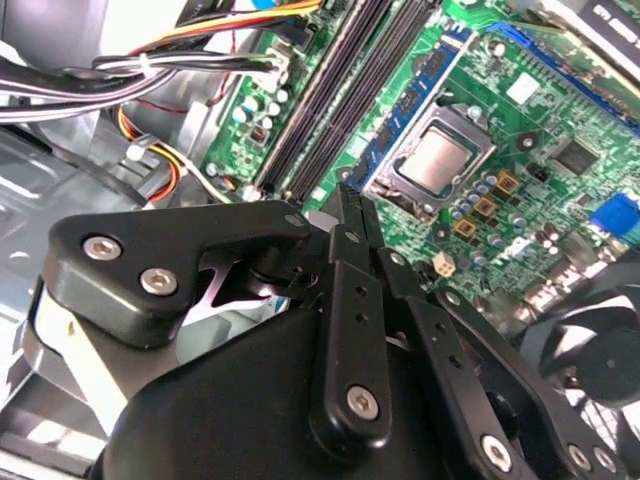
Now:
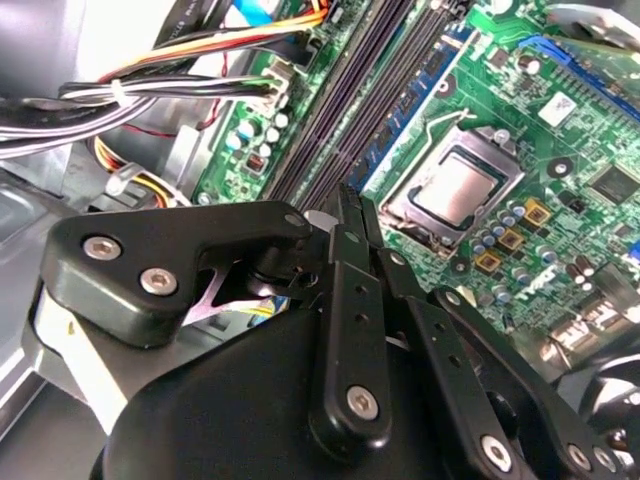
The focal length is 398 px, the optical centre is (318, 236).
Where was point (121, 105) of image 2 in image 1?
[146, 76]
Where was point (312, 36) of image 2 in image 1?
[309, 21]
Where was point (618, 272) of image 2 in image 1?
[581, 238]
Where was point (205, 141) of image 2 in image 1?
[213, 116]
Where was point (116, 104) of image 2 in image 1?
[142, 75]
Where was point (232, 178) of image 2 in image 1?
[237, 150]
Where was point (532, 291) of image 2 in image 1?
[506, 257]
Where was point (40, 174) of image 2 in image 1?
[70, 139]
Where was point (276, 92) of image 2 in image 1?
[278, 69]
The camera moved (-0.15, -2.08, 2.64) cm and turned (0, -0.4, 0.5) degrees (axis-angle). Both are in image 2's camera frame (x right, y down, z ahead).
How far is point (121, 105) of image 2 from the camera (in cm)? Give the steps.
Match in image 1: (146, 76)
Lens distortion: small
With the camera's turn undone = (146, 76) rotated by (0, 0.4, -0.5) degrees = (148, 78)
Disparity in x = 148 - 121 = 27 px
Pixels from centre = 148 - 318 = -170 px
Depth = (focal length * move right - pixels from centre * move ahead) / disparity = (398 * (-0.15) - (-170) * 2.64) / 27 = (-59.7 - (-448.8)) / 27 = 389.1 / 27 = 14.4 cm
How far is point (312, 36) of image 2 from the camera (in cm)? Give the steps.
Match in image 1: (309, 21)
Lens distortion: small
With the camera's turn undone = (309, 21) rotated by (0, 0.4, -0.5) degrees = (310, 21)
Disparity in y = 21 - 36 = -15 px
Pixels from centre = 21 - 236 = -215 px
Depth = (focal length * move down - pixels from centre * move ahead) / disparity = (398 * (-2.08) - (-215) * 2.64) / (-15) = (-827.84 - (-567.6)) / (-15) = -260.24 / (-15) = 17.3 cm
